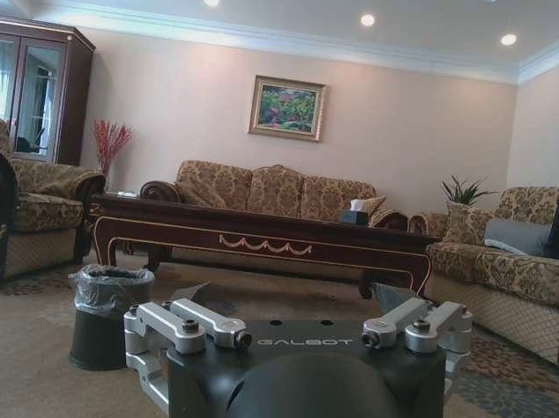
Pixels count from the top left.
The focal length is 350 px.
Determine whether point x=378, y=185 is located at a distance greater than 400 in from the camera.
no

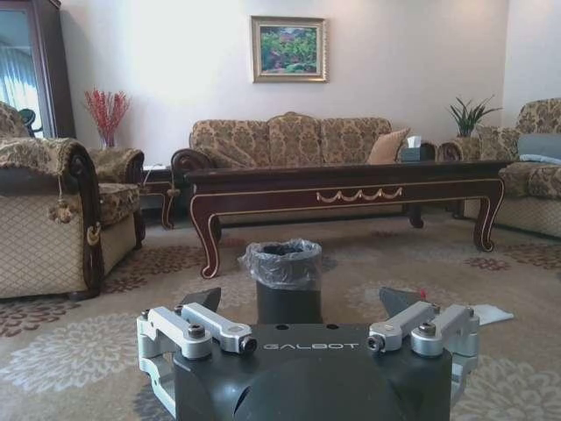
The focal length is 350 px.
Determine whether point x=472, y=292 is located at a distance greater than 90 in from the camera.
no

